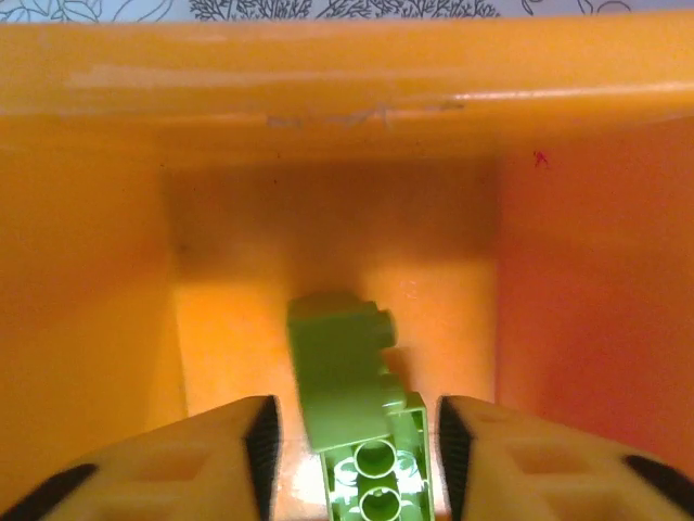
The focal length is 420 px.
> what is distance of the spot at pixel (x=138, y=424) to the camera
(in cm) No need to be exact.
About 10 cm.
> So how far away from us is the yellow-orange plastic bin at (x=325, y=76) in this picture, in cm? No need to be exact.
About 5 cm.
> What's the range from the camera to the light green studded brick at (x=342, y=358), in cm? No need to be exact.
About 10 cm.
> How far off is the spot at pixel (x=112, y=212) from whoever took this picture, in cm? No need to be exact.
About 9 cm.
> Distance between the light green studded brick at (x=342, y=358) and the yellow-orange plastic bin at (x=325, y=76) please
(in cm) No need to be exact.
About 7 cm.
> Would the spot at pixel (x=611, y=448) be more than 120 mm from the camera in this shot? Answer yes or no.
No.
